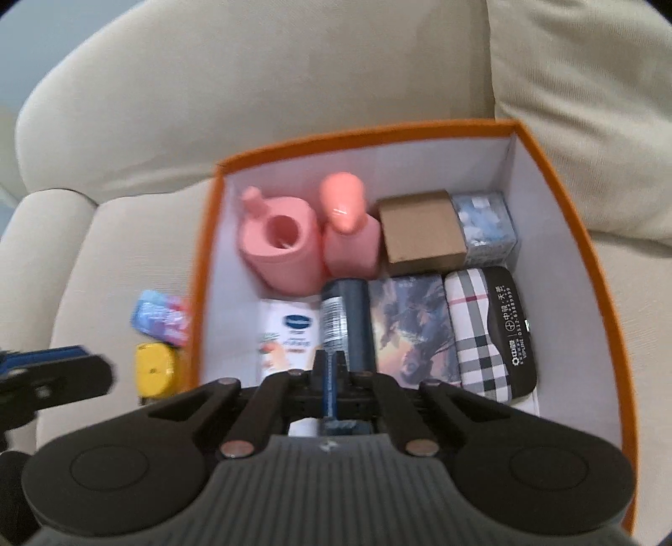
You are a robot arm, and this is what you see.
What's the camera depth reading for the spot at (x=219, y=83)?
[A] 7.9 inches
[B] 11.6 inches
B

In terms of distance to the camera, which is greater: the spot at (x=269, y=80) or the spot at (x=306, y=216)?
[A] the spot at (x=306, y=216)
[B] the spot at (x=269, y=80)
B

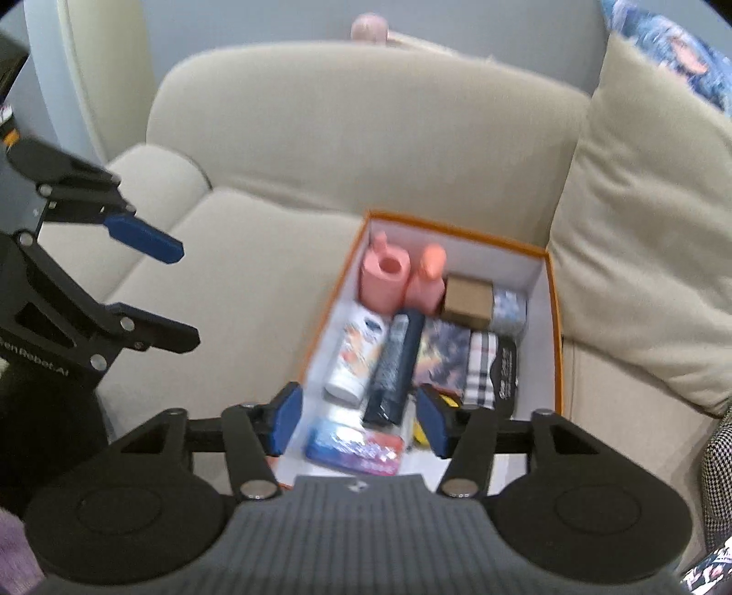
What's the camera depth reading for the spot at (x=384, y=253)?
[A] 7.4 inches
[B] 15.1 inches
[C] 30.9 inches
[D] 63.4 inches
B

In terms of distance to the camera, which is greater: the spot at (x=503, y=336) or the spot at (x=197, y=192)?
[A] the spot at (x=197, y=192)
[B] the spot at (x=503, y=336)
A

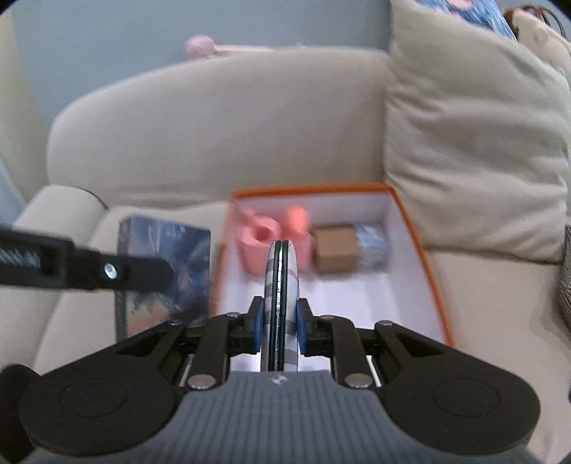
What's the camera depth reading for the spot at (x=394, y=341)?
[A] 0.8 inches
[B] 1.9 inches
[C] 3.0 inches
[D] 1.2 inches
C

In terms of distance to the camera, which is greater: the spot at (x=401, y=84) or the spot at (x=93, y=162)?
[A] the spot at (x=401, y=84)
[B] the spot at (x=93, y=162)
B

